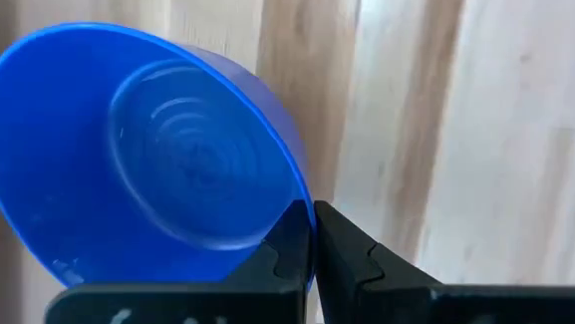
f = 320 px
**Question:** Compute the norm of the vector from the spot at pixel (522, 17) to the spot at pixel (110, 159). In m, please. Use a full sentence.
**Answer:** The estimated distance from the spot at pixel (110, 159) to the spot at pixel (522, 17) is 0.187 m.

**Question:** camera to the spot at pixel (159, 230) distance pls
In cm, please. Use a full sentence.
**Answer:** Measured from the camera, the spot at pixel (159, 230) is 14.2 cm away.

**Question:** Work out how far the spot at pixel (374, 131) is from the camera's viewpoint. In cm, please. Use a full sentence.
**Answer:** The camera is separated from the spot at pixel (374, 131) by 15.1 cm.

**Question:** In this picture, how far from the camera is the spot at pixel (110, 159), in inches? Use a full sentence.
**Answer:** The spot at pixel (110, 159) is at a depth of 5.4 in.

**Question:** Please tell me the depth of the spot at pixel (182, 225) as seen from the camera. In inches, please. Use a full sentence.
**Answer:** From where the picture was taken, the spot at pixel (182, 225) is about 5.6 in away.

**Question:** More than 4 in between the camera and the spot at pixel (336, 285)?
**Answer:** No.

